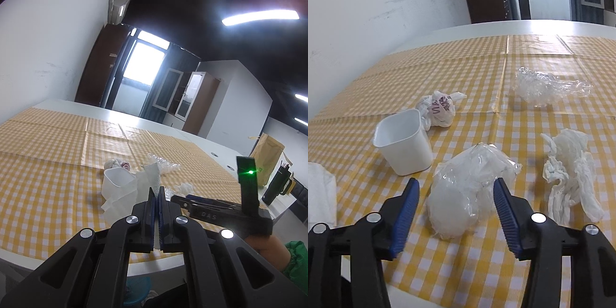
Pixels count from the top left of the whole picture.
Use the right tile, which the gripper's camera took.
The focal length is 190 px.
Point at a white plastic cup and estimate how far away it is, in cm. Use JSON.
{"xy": [404, 144], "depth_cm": 20.3}
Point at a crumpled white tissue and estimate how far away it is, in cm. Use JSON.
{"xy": [568, 175], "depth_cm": 16.2}
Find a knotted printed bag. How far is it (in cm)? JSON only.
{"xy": [438, 108], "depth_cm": 26.4}
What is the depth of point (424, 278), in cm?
14.0
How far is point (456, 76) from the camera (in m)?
0.427
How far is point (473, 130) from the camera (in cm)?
27.3
